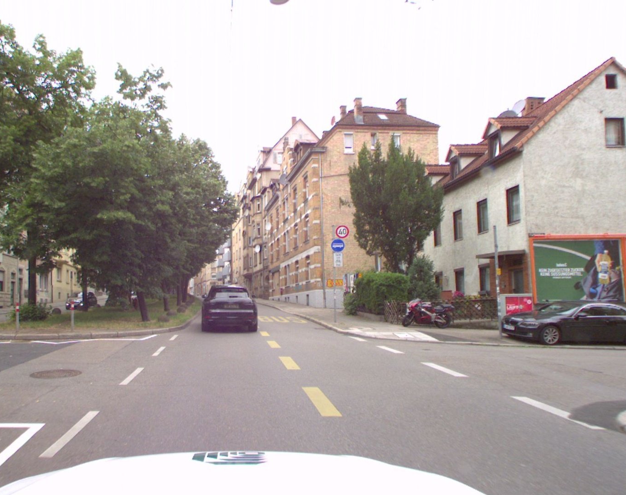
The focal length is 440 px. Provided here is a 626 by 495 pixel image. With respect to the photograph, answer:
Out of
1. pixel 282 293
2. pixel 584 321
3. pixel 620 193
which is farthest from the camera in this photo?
pixel 282 293

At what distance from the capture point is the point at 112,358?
8.78 metres

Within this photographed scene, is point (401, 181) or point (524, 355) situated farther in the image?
point (401, 181)

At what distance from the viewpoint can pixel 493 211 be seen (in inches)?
902

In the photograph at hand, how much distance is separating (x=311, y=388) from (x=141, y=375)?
2972 millimetres

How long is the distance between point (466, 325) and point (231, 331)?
980 cm

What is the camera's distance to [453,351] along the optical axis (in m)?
12.1

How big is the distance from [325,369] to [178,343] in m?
5.00

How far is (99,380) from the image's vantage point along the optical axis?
653 cm

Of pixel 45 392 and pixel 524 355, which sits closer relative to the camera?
pixel 45 392

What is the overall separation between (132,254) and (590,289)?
60.5 ft

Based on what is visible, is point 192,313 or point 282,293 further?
point 282,293

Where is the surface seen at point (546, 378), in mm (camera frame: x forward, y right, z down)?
(8843, 4033, 2347)

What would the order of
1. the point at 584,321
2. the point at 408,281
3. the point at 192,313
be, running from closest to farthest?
1. the point at 584,321
2. the point at 408,281
3. the point at 192,313

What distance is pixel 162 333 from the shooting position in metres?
14.0

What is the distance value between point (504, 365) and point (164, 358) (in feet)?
23.4

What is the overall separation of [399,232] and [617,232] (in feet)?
27.4

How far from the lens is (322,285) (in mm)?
33879

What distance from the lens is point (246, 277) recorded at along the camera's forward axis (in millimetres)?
67544

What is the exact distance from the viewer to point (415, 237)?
23.2 metres

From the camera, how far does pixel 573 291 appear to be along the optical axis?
806 inches

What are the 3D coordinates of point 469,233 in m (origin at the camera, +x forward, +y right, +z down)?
(24.80, 7.57, -0.61)

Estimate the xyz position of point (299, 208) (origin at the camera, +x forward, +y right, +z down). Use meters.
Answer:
(39.14, -1.55, -3.32)
